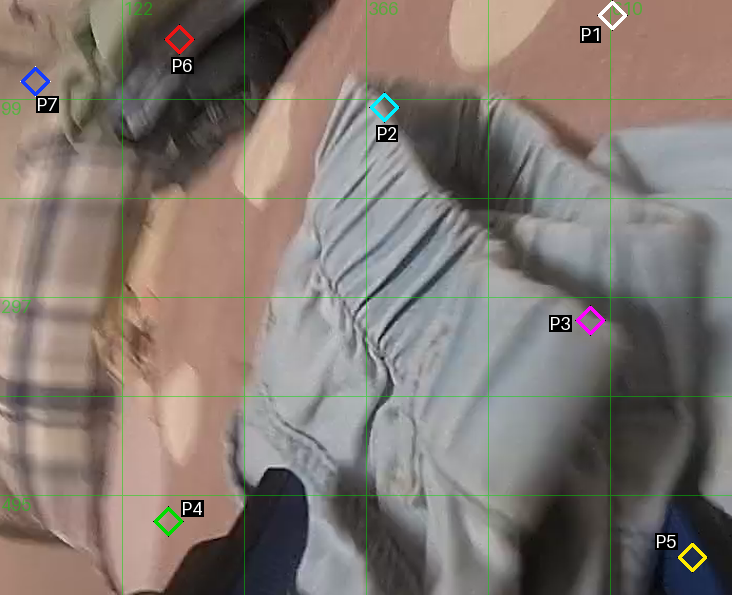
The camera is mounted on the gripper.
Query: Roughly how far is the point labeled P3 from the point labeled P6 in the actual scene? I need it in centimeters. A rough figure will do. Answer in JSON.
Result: {"value_cm": 34}
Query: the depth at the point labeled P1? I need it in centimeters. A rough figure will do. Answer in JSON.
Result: {"value_cm": 15}
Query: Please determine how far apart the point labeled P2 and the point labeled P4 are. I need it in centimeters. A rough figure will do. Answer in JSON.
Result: {"value_cm": 36}
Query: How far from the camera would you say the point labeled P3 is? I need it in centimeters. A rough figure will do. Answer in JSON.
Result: {"value_cm": 9}
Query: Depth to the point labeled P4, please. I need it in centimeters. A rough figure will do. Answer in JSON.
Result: {"value_cm": 42}
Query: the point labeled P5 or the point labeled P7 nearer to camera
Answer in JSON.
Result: {"value": "point labeled P5"}
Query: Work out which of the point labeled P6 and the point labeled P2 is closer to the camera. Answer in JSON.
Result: {"value": "point labeled P2"}
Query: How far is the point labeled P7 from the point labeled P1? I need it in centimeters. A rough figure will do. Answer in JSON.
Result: {"value_cm": 111}
